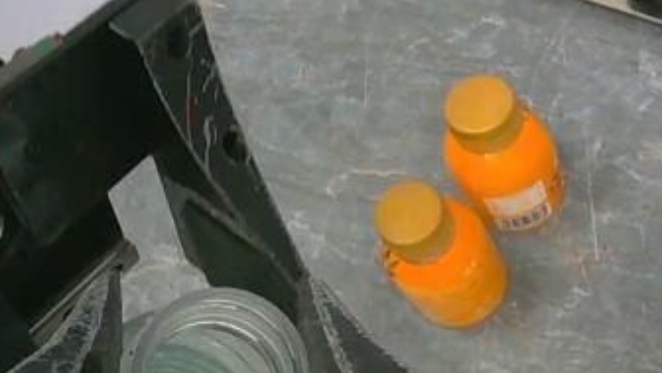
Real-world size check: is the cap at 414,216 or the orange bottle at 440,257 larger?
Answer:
The orange bottle.
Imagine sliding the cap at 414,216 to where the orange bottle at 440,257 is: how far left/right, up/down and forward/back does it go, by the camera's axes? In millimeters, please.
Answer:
Right 17 millimeters, down 23 millimeters, forward 10 millimeters.
